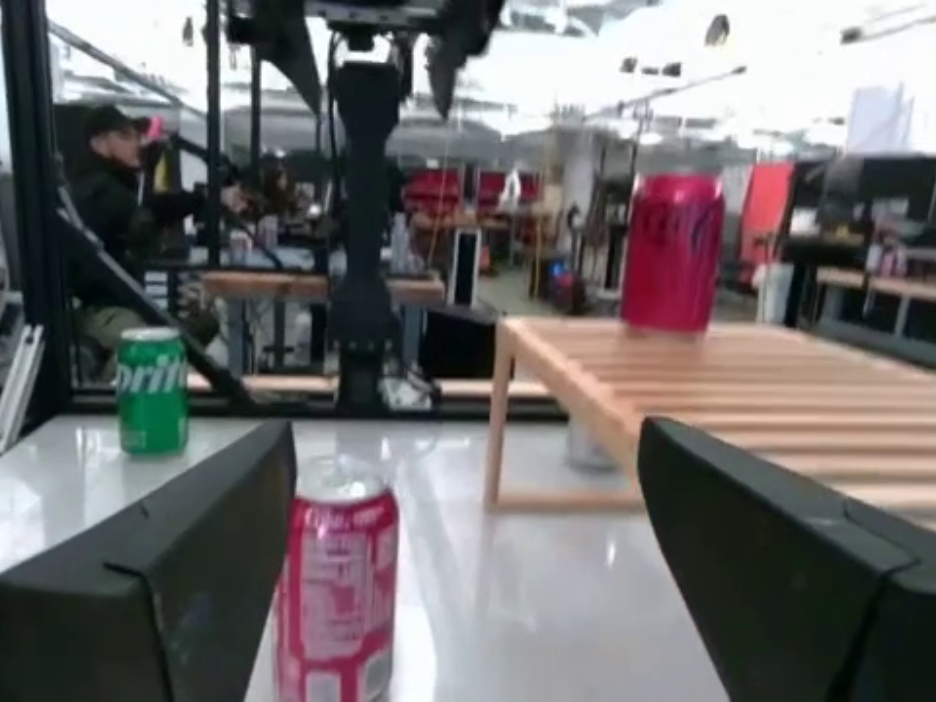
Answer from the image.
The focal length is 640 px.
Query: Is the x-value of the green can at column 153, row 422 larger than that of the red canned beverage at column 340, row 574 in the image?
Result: no
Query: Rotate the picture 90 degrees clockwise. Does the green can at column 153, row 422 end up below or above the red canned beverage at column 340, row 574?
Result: above
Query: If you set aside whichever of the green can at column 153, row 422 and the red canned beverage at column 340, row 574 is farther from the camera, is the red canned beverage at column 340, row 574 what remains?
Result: yes
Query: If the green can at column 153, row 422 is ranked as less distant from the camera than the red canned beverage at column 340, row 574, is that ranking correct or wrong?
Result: wrong
